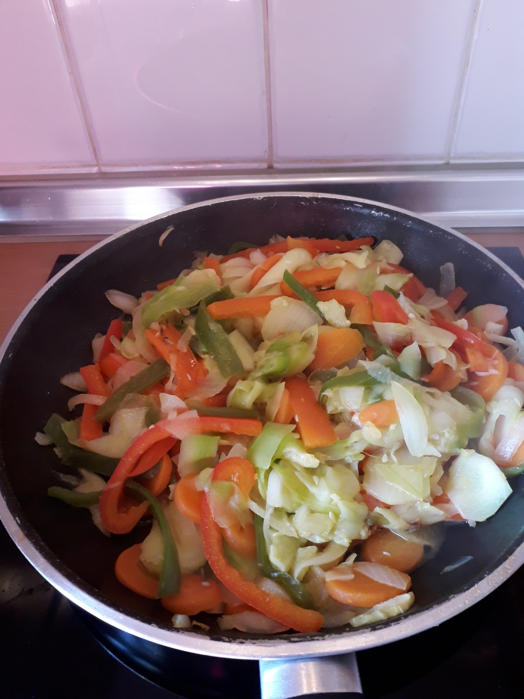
The length of the sliced carrot round located at x=363, y=589 is what? Give it in millimetres.

37mm

Which one is closer to the lens, the cabbage piece located at x=180, y=295 or the orange bell pepper strip located at x=249, y=588, in this image?

the orange bell pepper strip

Which is closer to where the photo was taken from, the sliced carrot round located at x=363, y=589 or the orange carrot stick located at x=241, y=308?

the sliced carrot round

How wide is the orange carrot stick located at x=241, y=308, so I know how far to open the claw? Give it in millimetres.

11mm

